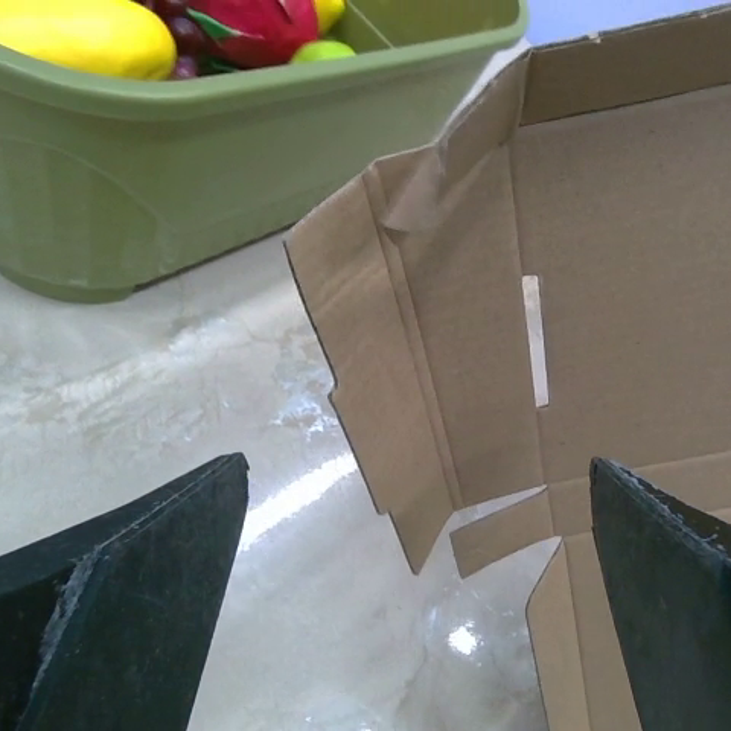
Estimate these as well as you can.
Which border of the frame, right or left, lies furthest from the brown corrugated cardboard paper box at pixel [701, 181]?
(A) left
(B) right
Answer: A
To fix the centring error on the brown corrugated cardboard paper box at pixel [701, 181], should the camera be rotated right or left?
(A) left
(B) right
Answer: B
